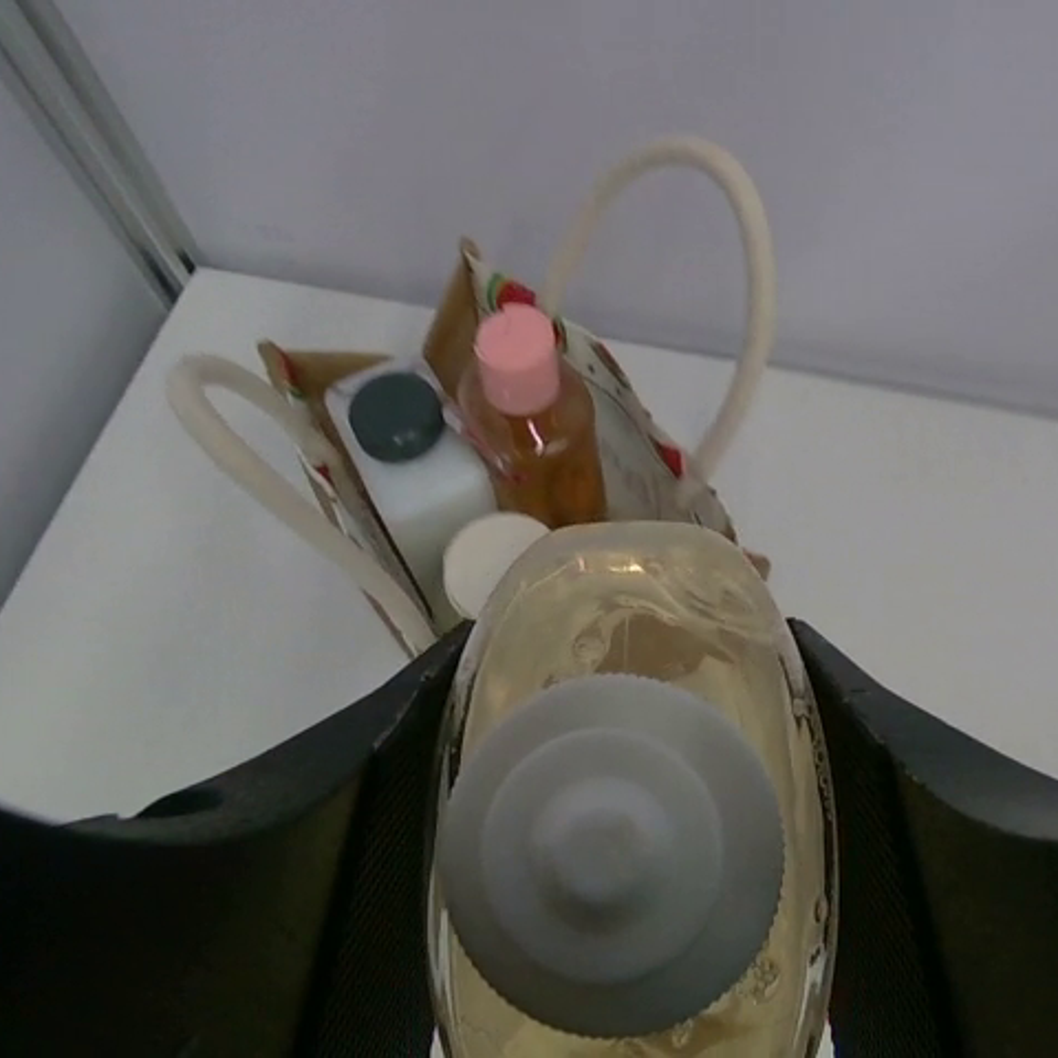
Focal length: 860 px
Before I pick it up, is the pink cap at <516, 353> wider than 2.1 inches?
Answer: No
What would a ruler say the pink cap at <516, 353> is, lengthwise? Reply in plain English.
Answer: End to end, the pink cap at <516, 353> spans about 1.6 inches.
